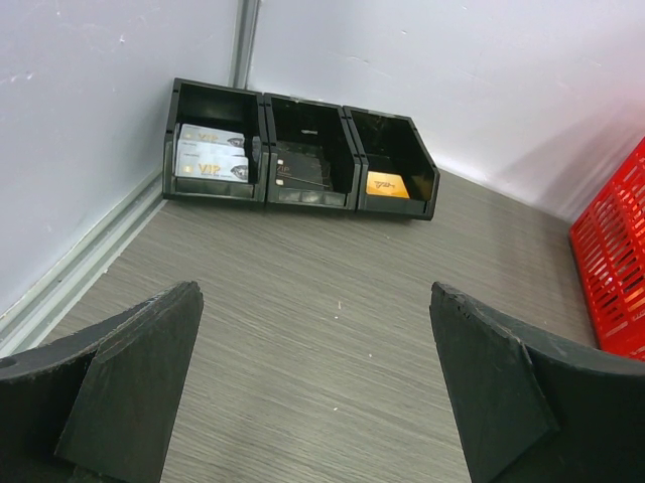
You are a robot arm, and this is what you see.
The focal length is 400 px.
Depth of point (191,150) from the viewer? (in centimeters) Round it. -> 51 cm
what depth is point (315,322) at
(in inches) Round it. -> 17 in
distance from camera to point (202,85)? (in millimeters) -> 535 mm
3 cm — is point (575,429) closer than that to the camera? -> No
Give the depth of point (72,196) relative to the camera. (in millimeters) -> 419 mm
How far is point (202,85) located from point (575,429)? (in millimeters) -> 569 mm
